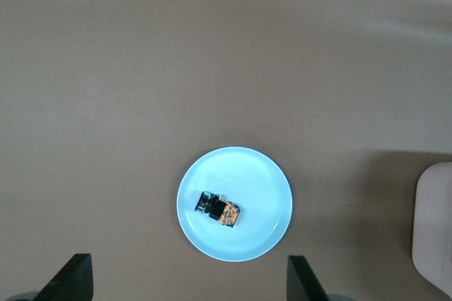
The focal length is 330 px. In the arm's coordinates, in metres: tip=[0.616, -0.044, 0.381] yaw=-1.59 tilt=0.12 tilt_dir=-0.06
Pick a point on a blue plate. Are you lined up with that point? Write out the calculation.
Blue plate: at (243, 175)
Going straight down, the gripper lands at: (203, 195)
Error right in the picture ≈ 0.065 m
Error up in the picture ≈ 0.030 m
Picture right, in the arm's axes = (cos(yaw), sin(yaw)) = (cos(-1.59), sin(-1.59)) = (-0.019, -1.000)
Picture up, in the arm's axes = (-sin(yaw), cos(yaw)) = (1.000, -0.019)
Move = error right × picture right + error up × picture up = 0.065 × (-0.019, -1.000) + 0.030 × (1.000, -0.019) = (0.029, -0.066) m
Target = tip + move = (0.616, -0.044) + (0.029, -0.066) = (0.645, -0.110) m
Length of the move = √(0.029² + (-0.066)²) = 0.072 m
Lined up (within 0.02 m)? 0.072 ≥ 0.02, so no
